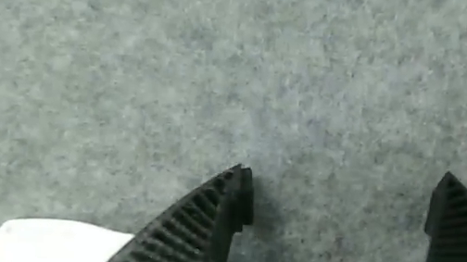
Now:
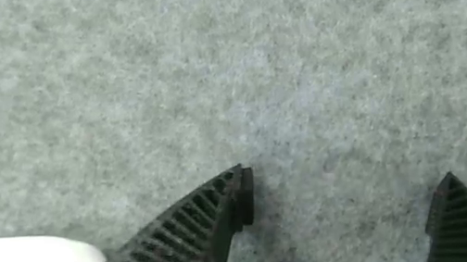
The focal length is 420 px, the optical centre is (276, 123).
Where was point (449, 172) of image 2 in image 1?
moved
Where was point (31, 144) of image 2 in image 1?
[81, 124]
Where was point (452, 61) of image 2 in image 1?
out of view
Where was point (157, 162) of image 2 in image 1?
[209, 148]
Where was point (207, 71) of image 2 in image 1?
[262, 60]
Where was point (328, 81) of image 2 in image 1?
[385, 75]
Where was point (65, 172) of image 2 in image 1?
[115, 153]
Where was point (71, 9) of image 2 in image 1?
out of view
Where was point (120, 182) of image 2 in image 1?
[171, 166]
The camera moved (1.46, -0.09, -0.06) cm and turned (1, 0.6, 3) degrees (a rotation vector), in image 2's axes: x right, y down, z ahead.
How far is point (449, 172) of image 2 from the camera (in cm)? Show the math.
Same point in image 1: it moved, so can't triangulate
Estimated depth ≈ 11.7 cm
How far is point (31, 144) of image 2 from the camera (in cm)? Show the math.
Same point in image 1: (81, 124)
Lens distortion: small
With the camera's turn undone = (81, 124) rotated by (-1, -0.6, -3) degrees = (76, 142)
Parallax in x = 76 - 31 = 45 px
Pixels from centre = 76 - 276 = -200 px
Depth = (focal length * move right - pixels from centre * move ahead) / parallax = (420 * 1.46 - (-200) * (-0.06)) / 45 = (613.2 - 12) / 45 = 601.2 / 45 = 13.4 cm
